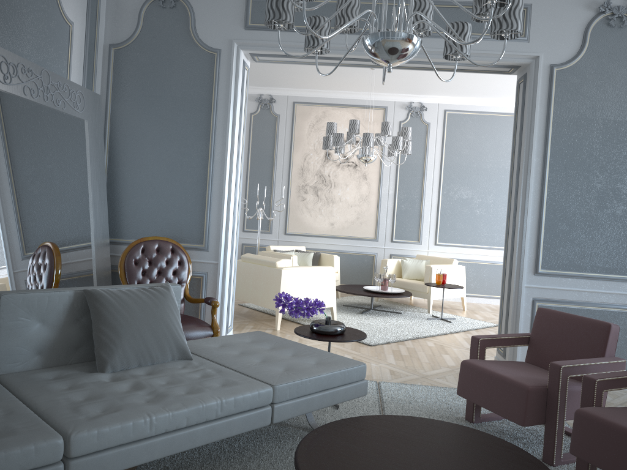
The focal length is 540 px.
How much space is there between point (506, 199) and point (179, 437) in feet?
20.8

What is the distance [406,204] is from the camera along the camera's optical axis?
739 cm

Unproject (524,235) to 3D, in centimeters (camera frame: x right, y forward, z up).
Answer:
(145, 374, -7)

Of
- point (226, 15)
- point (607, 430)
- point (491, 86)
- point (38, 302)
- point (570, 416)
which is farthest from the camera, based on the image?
point (491, 86)

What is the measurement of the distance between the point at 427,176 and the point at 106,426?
20.5 feet

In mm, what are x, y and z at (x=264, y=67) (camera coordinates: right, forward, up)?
(-580, 6392, 1867)

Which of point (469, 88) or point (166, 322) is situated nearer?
point (166, 322)

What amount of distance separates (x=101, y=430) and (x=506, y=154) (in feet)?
21.9

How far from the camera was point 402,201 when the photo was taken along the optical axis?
7398 mm

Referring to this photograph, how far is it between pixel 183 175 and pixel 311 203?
3.70 meters

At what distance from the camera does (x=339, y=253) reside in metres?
7.48

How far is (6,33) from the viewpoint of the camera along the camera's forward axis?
2852 mm

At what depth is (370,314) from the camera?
586 cm

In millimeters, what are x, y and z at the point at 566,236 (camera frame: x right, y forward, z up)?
(1727, 3711, -75)

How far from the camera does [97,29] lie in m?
3.80

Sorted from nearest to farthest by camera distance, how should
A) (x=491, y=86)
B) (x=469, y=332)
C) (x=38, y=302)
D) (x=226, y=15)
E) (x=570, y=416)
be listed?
(x=38, y=302) → (x=570, y=416) → (x=226, y=15) → (x=469, y=332) → (x=491, y=86)

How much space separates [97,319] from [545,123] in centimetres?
309

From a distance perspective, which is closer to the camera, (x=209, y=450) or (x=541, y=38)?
(x=209, y=450)

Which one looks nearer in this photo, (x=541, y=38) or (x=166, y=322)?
(x=166, y=322)

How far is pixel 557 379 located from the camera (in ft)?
7.87

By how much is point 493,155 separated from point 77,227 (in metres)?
5.58

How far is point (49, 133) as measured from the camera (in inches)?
125

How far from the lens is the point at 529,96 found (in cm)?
373
